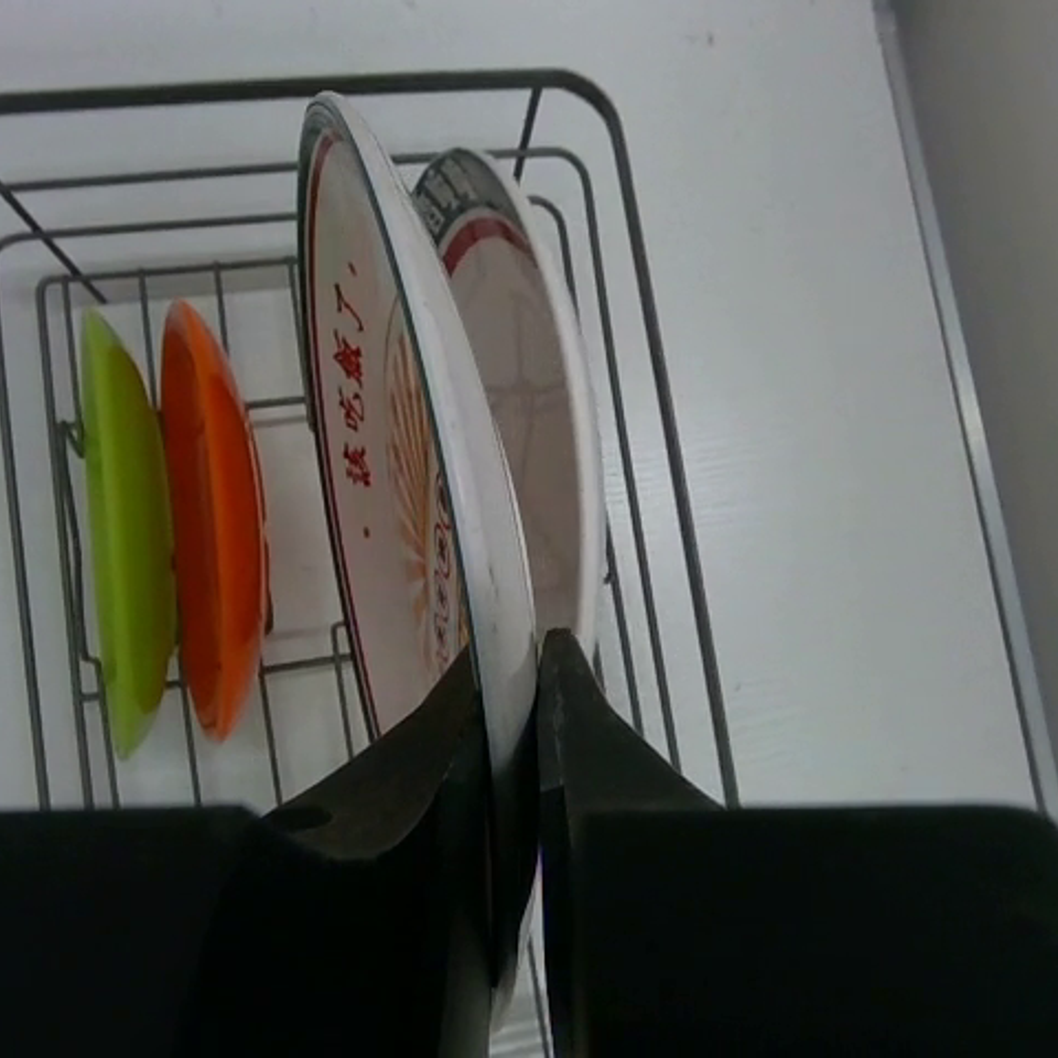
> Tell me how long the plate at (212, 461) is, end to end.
127 mm
